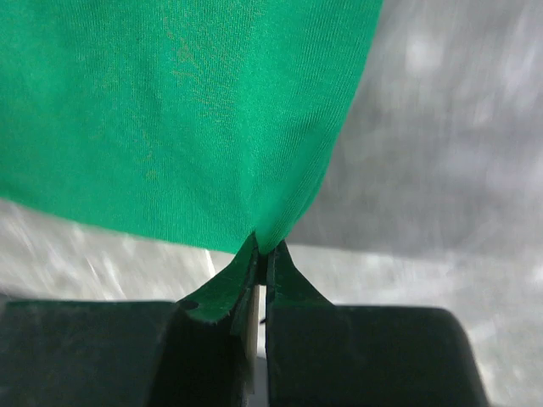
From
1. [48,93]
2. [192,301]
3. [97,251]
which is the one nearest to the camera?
[192,301]

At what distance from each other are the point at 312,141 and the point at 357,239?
0.174ft

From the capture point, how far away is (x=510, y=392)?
20.0 cm

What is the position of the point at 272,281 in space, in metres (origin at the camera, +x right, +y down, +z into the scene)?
(-0.001, 0.022, 0.091)

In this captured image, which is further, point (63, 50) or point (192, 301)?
point (63, 50)

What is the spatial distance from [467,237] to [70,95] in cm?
16.4

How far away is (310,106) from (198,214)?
7.3 cm

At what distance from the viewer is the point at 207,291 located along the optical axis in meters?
0.085

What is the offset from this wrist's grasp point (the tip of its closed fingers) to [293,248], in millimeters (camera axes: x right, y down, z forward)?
(12, 3, 9)

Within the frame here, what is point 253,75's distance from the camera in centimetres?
10.7

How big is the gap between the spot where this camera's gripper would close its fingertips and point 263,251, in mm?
26

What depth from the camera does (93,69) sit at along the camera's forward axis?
11.6cm

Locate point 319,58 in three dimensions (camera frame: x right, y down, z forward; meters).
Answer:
(0.012, -0.043, 0.100)

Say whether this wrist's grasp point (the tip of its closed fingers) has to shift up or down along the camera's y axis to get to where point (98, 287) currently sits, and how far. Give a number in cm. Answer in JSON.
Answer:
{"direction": "down", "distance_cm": 3.9}

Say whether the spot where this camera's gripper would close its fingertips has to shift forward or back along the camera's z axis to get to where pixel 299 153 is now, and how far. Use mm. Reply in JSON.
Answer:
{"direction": "back", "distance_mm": 29}

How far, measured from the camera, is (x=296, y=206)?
13.5 cm

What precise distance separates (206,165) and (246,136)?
2.3 cm

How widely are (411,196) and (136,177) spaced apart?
114 millimetres

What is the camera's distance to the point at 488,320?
162 millimetres

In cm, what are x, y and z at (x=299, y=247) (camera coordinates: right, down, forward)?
(1.0, 2.1, 15.7)

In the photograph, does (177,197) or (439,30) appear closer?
(439,30)

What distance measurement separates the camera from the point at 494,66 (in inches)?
3.70

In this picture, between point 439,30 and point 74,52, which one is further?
point 74,52

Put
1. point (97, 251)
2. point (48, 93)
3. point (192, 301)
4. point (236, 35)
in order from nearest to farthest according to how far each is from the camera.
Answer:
1. point (192, 301)
2. point (236, 35)
3. point (48, 93)
4. point (97, 251)

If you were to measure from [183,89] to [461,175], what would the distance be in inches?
4.00

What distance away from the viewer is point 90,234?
0.607 feet

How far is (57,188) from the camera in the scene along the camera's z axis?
0.518ft
